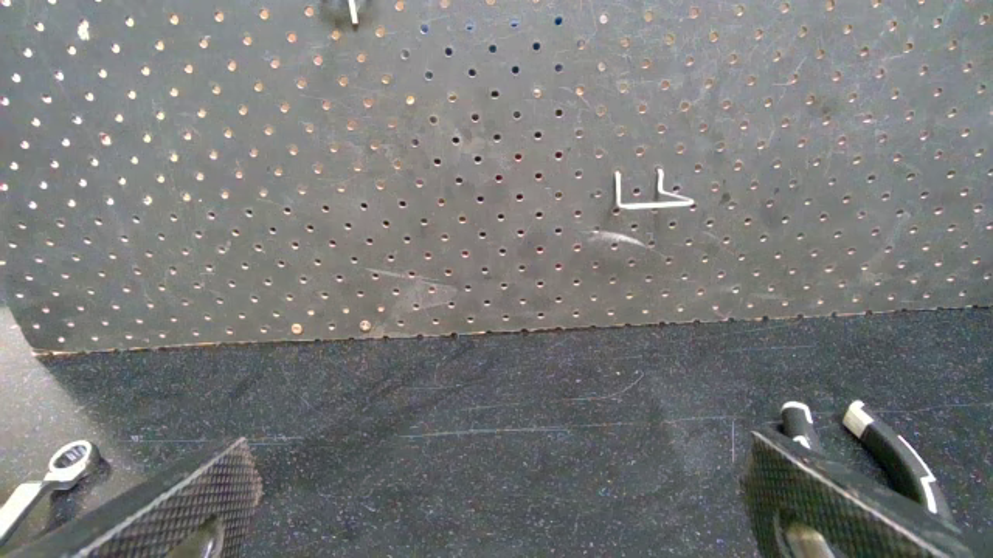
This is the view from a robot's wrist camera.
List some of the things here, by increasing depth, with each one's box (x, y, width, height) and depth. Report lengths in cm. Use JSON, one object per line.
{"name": "black curved handle", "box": [842, 400, 111, 122], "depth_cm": 23.9}
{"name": "silver wrench", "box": [0, 440, 99, 106], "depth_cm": 28.2}

